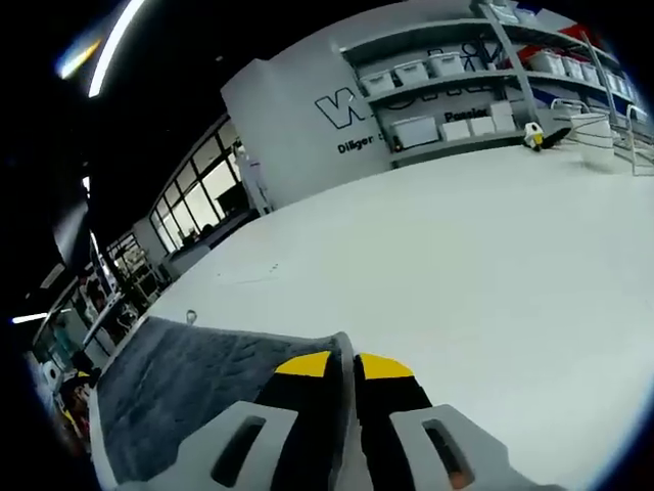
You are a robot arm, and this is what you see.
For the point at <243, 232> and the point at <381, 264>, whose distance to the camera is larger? the point at <243, 232>
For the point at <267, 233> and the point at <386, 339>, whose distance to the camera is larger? the point at <267, 233>
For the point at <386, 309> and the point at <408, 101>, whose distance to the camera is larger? the point at <408, 101>
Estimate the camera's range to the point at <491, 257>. approximately 17.4 cm
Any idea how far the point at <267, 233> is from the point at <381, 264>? approximately 51.6 cm
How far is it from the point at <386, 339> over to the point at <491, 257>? approximately 13.0 cm
